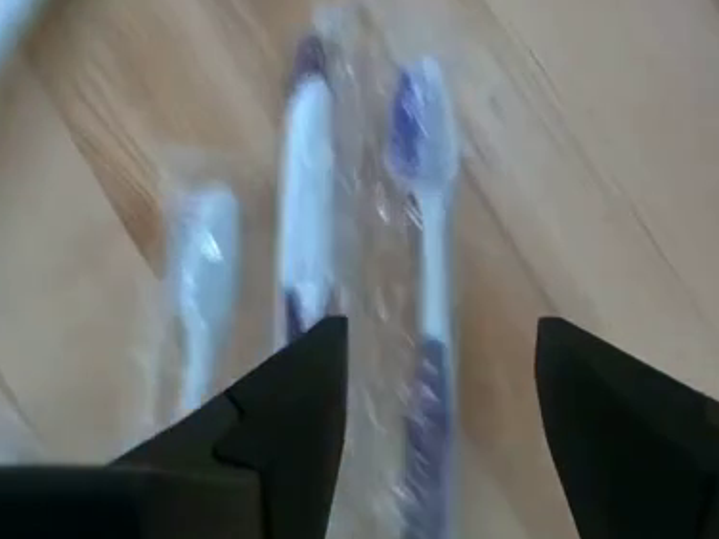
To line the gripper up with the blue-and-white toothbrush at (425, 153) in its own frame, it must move 21 mm up.
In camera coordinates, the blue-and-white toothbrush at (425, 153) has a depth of 152 mm.
